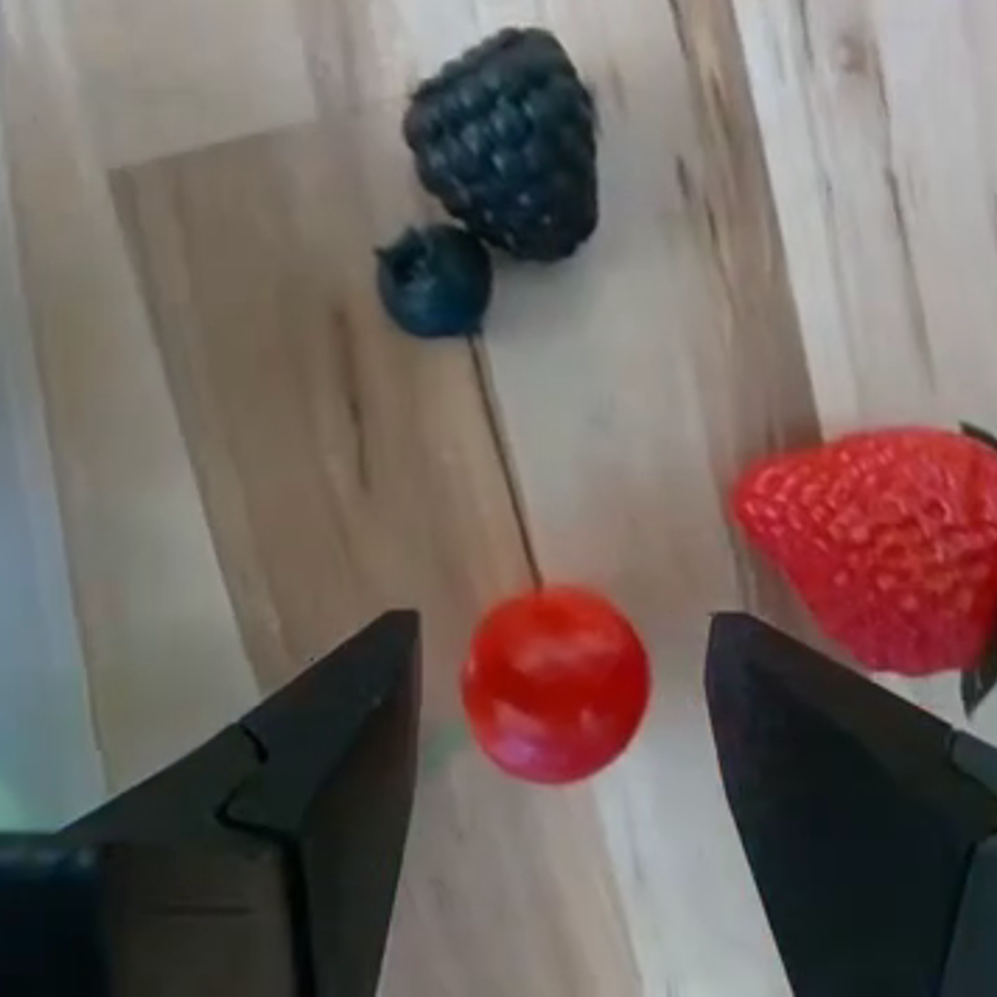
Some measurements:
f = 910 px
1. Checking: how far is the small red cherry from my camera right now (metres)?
0.111 m
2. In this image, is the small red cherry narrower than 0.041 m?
yes
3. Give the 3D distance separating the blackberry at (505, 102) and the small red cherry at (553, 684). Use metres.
0.068 m
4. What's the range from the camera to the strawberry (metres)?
0.106 m
